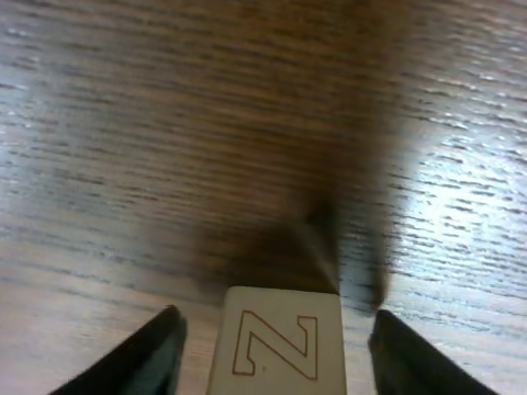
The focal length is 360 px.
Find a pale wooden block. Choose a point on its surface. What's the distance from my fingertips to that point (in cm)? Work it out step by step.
Where the fingertips would meet: at (275, 327), depth ≈ 9.5 cm
Pale wooden block: at (279, 350), depth ≈ 7.8 cm
Forward = object depth − fingertip depth = 7.8 − 9.5 = -1.7 cm
Right of the fingertips ≈ 0.1 cm
Down from the fingertips ≈ -0.1 cm
Distance = √(forward² + right² + down²) = √((-1.7)² + 0.1² + (-0.1)²) = 1.7 cm
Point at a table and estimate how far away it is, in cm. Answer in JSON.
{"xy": [92, 131], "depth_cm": 6.5}
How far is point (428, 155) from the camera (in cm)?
6.4
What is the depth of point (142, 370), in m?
0.067
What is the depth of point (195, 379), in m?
0.136
